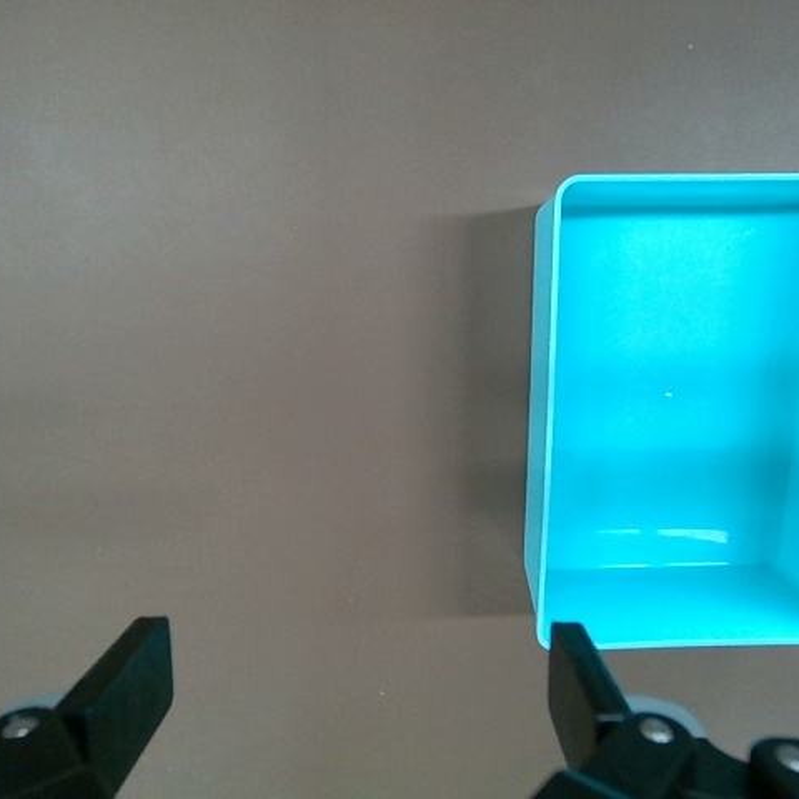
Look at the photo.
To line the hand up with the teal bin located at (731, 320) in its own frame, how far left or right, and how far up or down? Right by 26.8 cm; up by 8.4 cm
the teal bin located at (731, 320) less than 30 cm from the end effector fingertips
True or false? False
